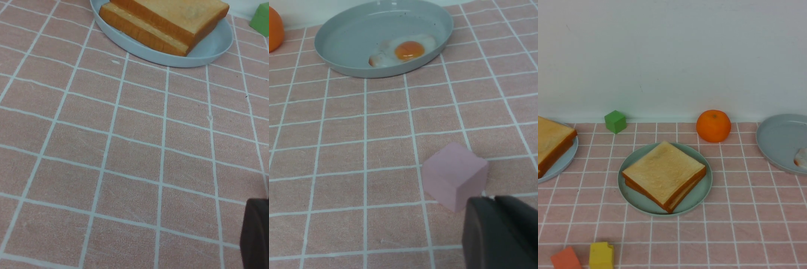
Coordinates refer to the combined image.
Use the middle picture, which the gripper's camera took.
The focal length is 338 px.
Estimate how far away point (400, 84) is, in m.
0.395
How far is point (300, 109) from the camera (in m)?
0.393
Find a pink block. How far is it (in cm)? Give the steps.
Position in the image: (453, 179)
Edge pixels: (427, 159), (481, 193)
Apparent size = √((481 - 427)² + (193 - 159)²) = 64 px
Physical size ≈ 4.9 cm
Depth = focal length · physical size / apparent size = 338 · 4.9 / 64 = 25.9 cm
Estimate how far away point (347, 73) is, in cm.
41.9
